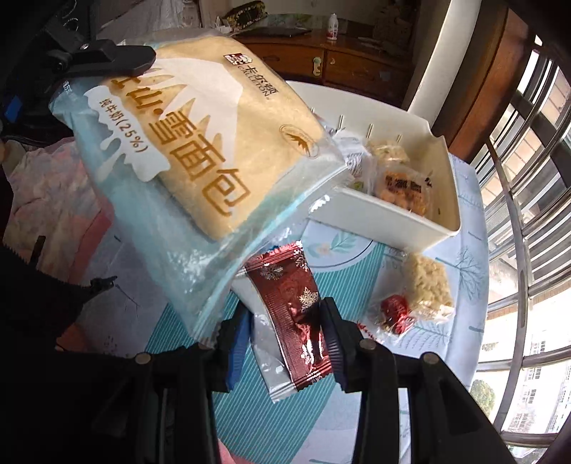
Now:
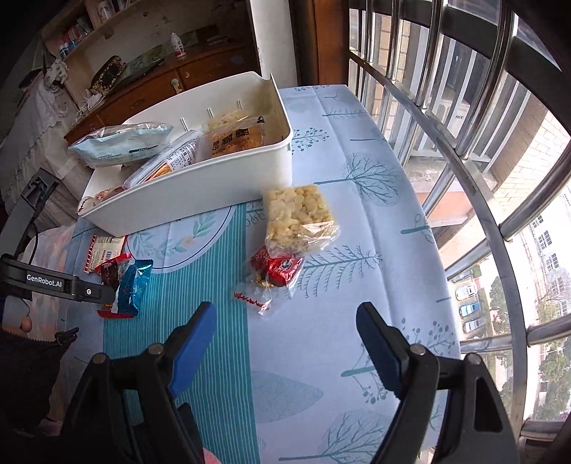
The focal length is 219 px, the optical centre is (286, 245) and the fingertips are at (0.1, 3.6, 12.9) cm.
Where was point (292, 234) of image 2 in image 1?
[429, 305]
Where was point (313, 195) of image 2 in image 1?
[443, 277]
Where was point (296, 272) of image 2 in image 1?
[408, 328]
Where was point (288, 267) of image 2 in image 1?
[408, 323]
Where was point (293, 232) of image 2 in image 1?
[431, 305]
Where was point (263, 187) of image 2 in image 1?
[411, 246]
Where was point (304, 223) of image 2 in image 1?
[439, 301]
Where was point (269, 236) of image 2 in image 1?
[416, 299]
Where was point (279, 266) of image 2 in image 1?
[404, 321]
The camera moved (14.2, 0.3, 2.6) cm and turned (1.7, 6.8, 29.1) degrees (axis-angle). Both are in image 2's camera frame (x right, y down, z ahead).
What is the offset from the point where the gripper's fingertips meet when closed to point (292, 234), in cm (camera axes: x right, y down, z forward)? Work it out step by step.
In image 1: (429, 305)
Lens distortion: too large to triangulate
Depth by eye ≈ 18.5 cm
Right of the camera = (x − centre x) × depth ÷ focal length = (292 − 286) × 18.5 ÷ 219 = 0.5 cm
Down from the camera = (y − centre y) × depth ÷ focal length = (234 − 245) × 18.5 ÷ 219 = -0.9 cm
From the fingertips = (right, down, depth) − fingertips = (0.5, -0.9, 18.5) − (0.1, 3.6, 12.9) = (0.4, -4.5, 5.6) cm
Is that point where the fingertips would close? no
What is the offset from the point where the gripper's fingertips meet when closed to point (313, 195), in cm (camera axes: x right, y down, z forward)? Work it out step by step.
In image 1: (443, 277)
Lens distortion: too large to triangulate
Depth by eye ≈ 22.3 cm
Right of the camera ≈ 2.9 cm
Down from the camera ≈ -5.3 cm
From the fingertips = (right, down, depth) − fingertips = (2.9, -5.3, 22.3) − (0.1, 3.6, 12.9) = (2.8, -8.9, 9.4) cm
Is that point where the fingertips would close? no
